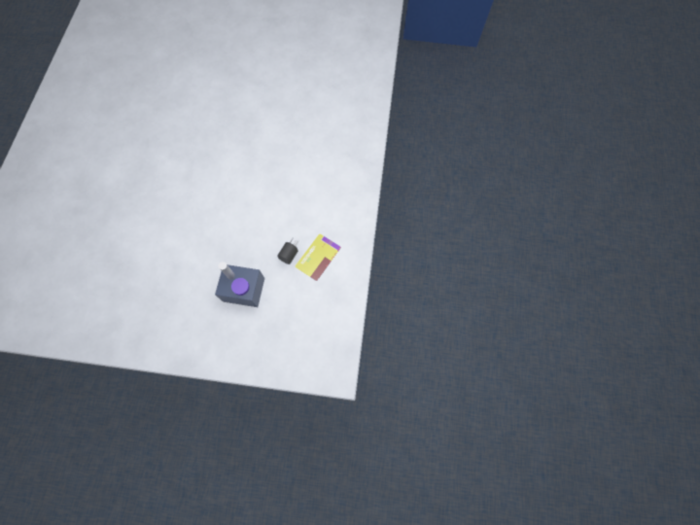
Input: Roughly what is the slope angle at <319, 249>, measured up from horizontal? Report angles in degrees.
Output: 0 deg.
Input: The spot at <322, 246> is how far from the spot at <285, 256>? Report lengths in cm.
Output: 8.1 cm.
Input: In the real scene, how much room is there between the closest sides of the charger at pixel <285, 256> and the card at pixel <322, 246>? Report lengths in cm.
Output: 1.0 cm.
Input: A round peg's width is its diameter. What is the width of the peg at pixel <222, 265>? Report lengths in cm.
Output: 1.4 cm.
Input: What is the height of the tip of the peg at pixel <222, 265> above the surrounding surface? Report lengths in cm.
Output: 5.7 cm.
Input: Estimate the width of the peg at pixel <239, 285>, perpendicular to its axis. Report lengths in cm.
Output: 2.9 cm.
